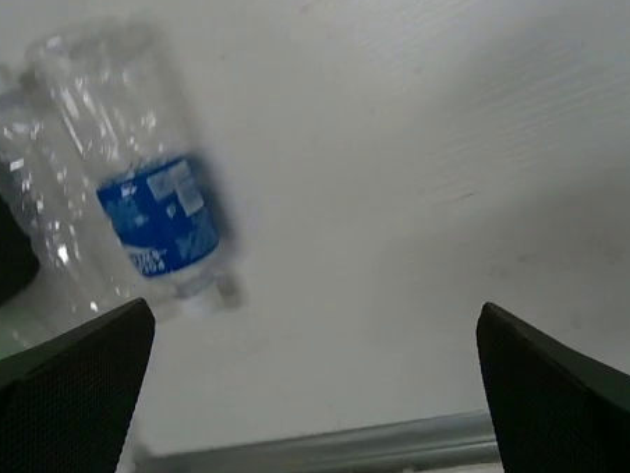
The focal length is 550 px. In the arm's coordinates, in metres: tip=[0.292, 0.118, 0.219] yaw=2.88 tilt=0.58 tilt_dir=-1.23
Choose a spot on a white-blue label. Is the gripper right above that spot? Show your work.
White-blue label: at (160, 218)
Where the gripper would land: (447, 144)
Error right in the picture ~ -0.171 m
Error up in the picture ~ -0.051 m
Picture right, in the arm's axes = (cos(yaw), sin(yaw)) = (cos(2.88), sin(2.88)) = (-0.966, 0.259)
Picture up, in the arm's axes = (-sin(yaw), cos(yaw)) = (-0.259, -0.966)
Move = error right * picture right + error up * picture up = -0.171 * (-0.966, 0.259) + (-0.051) * (-0.259, -0.966) = (0.178, 0.005) m
New position = tip + move = (0.292, 0.118) + (0.178, 0.005) = (0.470, 0.123) m
Distance to move = sqrt(0.178**2 + 0.005**2) = 0.178 m
Lined up (within 0.02 m)? 0.178 >= 0.02, so no
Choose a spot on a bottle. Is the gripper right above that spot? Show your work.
Bottle: at (102, 69)
Where the gripper would land: (447, 144)
Error right in the picture ~ -0.249 m
Error up in the picture ~ 0.034 m
Picture right, in the arm's axes = (cos(yaw), sin(yaw)) = (cos(2.88), sin(2.88)) = (-0.966, 0.259)
Picture up, in the arm's axes = (-sin(yaw), cos(yaw)) = (-0.259, -0.966)
Move = error right * picture right + error up * picture up = -0.249 * (-0.966, 0.259) + 0.034 * (-0.259, -0.966) = (0.232, -0.097) m
New position = tip + move = (0.292, 0.118) + (0.232, -0.097) = (0.524, 0.021) m
Distance to move = sqrt(0.232**2 + (-0.097)**2) = 0.251 m
Lined up (within 0.02 m)? 0.251 >= 0.02, so no
